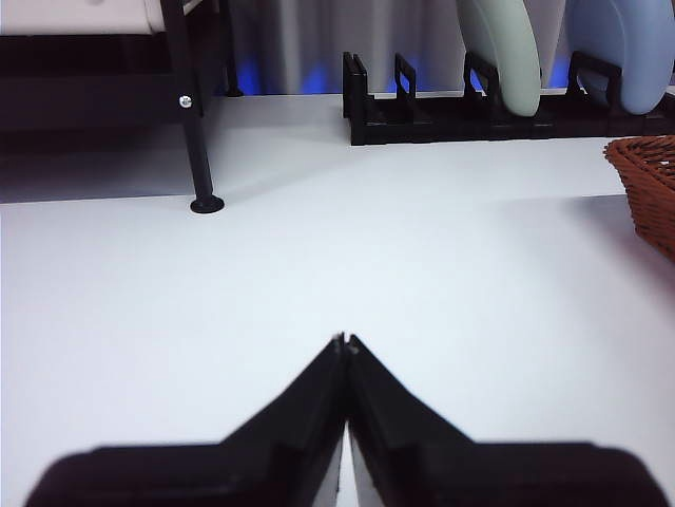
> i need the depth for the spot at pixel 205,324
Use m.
0.291 meters or so.
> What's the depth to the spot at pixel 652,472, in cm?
About 21.3 centimeters from the camera.
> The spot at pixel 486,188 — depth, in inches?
Close to 17.9 inches.
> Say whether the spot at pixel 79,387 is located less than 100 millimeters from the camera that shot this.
no
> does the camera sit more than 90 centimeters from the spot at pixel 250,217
no
